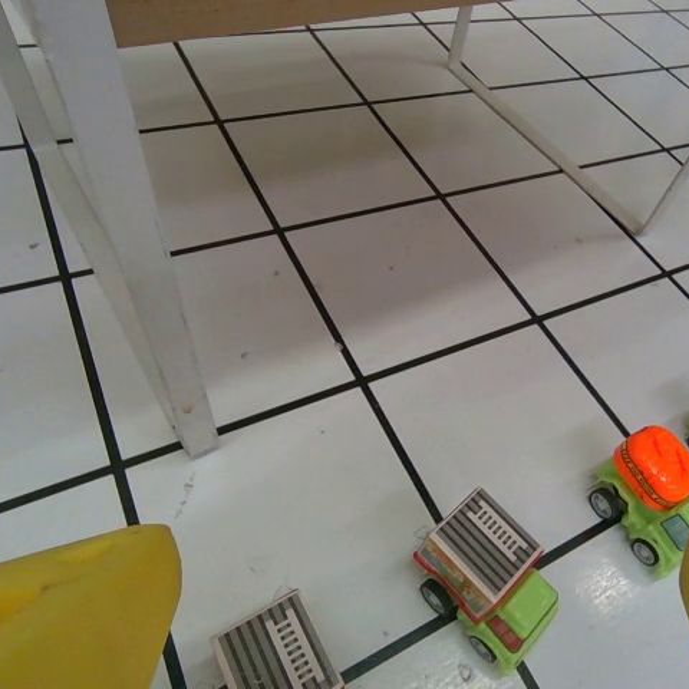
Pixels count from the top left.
### What's the horizontal offset of the orange-topped vehicle seen at <646, 488> from the tool tip in this view?
right: 8.2 cm

### What's the approach-axis offset to the orange-topped vehicle seen at <646, 488> from the fingertips?
around 9.7 cm

